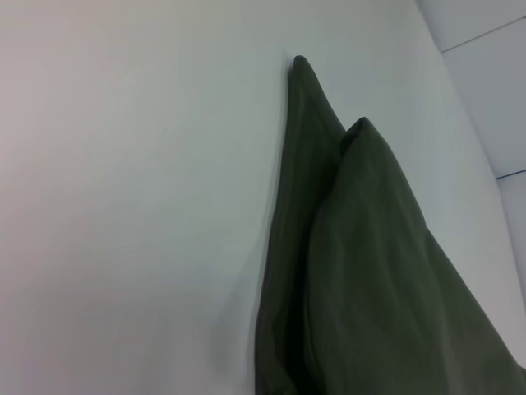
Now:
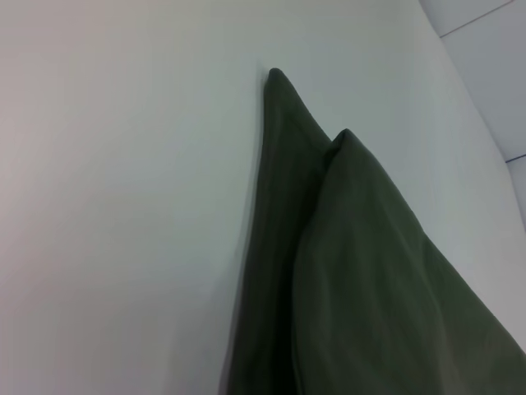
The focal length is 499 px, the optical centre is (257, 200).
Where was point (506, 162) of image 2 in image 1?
[496, 179]
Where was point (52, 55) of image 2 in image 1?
[112, 15]
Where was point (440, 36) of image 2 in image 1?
[441, 51]
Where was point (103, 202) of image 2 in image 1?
[152, 157]
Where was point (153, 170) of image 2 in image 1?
[194, 135]
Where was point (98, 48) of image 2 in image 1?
[150, 15]
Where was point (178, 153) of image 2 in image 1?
[215, 122]
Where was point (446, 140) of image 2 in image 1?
[444, 149]
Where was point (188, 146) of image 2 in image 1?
[224, 118]
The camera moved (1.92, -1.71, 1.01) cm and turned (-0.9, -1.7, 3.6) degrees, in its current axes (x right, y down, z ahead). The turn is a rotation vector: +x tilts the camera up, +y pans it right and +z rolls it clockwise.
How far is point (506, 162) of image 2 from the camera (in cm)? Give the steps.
In image 1: (496, 179)
Lens distortion: small
Without the rotation = (496, 179) rotated by (0.9, 1.7, -3.6) degrees = (513, 155)
Disparity in x = 513 - 506 = 7 px, too small to triangulate
Depth ~ 112.4 cm
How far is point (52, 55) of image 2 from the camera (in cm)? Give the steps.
In image 1: (112, 15)
Lens distortion: small
Without the rotation = (112, 15) rotated by (0.9, 1.7, -3.6) degrees = (116, 17)
Disparity in x = 116 - 52 = 64 px
Pixels from centre = 116 - 257 = -141 px
Depth = (focal length * move right - pixels from centre * move ahead) / disparity = (499 * 1.92 - (-141) * 1.01) / 64 = (958.08 - (-142.41)) / 64 = 1100.49 / 64 = 17.2 cm
